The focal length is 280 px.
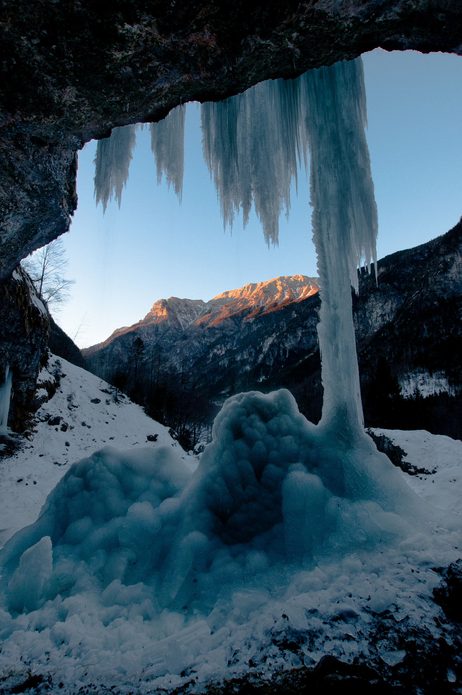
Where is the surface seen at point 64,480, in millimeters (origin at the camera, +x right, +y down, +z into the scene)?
(-1905, 1520, 3195)

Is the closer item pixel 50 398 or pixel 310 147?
pixel 310 147

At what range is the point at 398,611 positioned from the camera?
1.62 m

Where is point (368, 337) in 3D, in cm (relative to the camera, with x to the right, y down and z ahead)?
(3466, -253, 7050)

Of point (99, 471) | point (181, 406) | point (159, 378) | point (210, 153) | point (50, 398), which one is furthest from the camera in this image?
point (159, 378)

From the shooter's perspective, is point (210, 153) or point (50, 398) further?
point (50, 398)

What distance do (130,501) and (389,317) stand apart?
82.7m

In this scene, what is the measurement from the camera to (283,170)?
432 centimetres

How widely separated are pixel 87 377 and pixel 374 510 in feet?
60.8

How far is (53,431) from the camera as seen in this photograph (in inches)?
414

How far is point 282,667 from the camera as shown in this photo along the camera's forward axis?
1424mm

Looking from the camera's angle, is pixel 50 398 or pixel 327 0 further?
pixel 50 398

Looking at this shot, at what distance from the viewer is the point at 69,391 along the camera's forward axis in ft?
46.6

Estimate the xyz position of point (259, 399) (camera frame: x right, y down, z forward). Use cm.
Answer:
(33, 60, 322)

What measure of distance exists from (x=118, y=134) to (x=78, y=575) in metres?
5.77

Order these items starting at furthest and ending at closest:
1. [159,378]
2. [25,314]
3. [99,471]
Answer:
[159,378] > [25,314] > [99,471]

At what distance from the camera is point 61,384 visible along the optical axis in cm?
1395

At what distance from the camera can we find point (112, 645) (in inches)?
69.9

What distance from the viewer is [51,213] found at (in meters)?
3.14

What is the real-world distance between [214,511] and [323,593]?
1.22 meters

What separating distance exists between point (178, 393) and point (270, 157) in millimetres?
33067

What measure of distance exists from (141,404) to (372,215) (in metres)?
22.6

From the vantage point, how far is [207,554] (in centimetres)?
255
